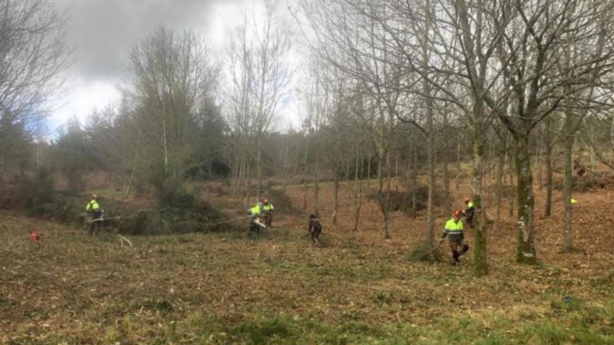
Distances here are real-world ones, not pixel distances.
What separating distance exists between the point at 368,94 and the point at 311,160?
24526 mm

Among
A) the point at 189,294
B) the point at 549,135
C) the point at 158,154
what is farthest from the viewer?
the point at 158,154

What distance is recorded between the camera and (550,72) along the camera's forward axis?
11.1m

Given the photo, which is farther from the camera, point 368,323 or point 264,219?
point 264,219

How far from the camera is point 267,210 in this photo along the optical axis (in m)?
20.5

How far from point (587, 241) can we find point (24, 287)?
16220 mm

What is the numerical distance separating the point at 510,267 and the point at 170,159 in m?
19.9

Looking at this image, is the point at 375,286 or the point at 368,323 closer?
the point at 368,323

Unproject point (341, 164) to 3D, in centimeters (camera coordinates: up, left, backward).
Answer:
(46, -210, -2841)

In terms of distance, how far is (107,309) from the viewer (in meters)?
6.74

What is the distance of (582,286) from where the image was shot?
352 inches

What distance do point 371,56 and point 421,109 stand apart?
5.93 meters

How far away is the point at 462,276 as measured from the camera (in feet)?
34.5

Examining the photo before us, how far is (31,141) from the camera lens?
2597cm

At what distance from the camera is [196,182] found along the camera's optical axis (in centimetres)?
2878

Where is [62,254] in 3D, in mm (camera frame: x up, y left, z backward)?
(-2116, 6276, -12063)

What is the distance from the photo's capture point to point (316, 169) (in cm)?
2703

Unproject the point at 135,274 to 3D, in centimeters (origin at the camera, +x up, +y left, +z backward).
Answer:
(-219, 368, -1006)

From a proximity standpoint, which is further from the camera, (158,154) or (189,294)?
(158,154)

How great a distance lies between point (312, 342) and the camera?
5630 mm

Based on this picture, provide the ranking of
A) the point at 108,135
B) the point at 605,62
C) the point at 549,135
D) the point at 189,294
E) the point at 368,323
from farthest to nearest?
the point at 108,135 > the point at 549,135 > the point at 605,62 > the point at 189,294 > the point at 368,323

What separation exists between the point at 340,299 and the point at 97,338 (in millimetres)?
4016

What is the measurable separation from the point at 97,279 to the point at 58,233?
991 centimetres
